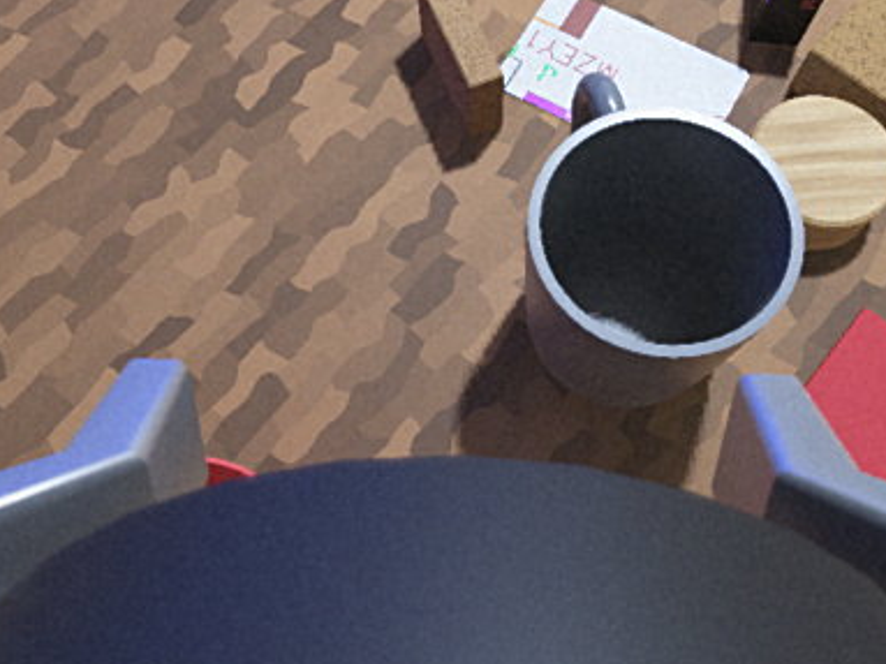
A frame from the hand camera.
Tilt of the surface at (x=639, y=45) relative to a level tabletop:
0°
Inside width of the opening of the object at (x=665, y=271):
2.7 in
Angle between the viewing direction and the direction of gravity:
18°
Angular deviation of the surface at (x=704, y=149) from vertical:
1°
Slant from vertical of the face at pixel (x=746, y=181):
1°
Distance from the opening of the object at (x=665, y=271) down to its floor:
2.9 in
